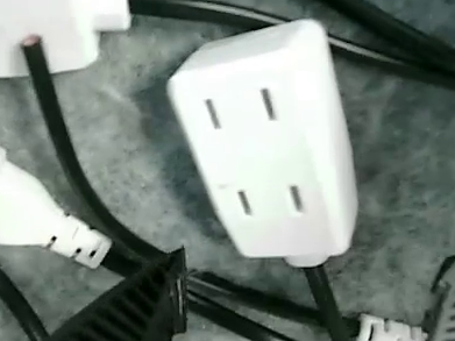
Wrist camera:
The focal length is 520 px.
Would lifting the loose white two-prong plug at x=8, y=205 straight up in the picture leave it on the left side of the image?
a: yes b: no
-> a
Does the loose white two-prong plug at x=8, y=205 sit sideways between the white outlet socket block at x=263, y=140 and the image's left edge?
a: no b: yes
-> b
